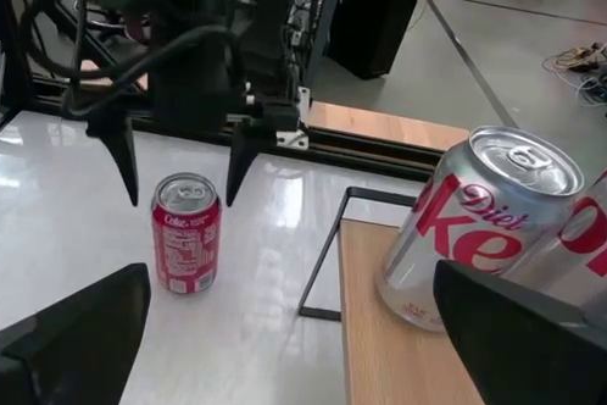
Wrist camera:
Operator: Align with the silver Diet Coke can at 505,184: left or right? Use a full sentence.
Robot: The side of the gripper that the silver Diet Coke can at 505,184 is on is the right.
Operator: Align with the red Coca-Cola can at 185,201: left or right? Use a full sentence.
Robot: The side of the gripper that the red Coca-Cola can at 185,201 is on is the left.
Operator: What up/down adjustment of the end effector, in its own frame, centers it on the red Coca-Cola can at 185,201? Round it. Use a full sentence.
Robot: In the gripper frame, the vertical correction needed to align with the red Coca-Cola can at 185,201 is 0.05m down.
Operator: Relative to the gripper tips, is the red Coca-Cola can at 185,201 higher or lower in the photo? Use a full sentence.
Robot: In the photo, the red Coca-Cola can at 185,201 appears higher than the gripper tips.
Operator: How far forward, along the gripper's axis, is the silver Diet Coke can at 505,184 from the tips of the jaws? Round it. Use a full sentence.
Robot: Only counting the approach direction, the silver Diet Coke can at 505,184 is forward of the fingertip plane by 0.08m.
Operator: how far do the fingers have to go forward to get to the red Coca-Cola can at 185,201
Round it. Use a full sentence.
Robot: The gripper's remaining advance to be level with the red Coca-Cola can at 185,201 is 0.24m.
